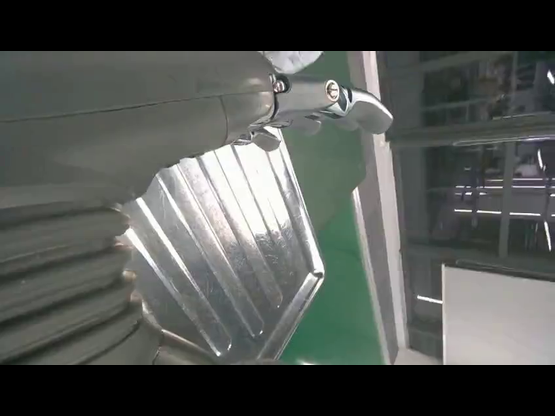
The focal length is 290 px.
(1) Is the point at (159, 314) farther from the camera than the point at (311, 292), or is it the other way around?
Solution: the point at (311, 292)
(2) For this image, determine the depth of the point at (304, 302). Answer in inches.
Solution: 19.2 inches
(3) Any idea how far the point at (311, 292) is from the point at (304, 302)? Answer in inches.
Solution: 1.0 inches
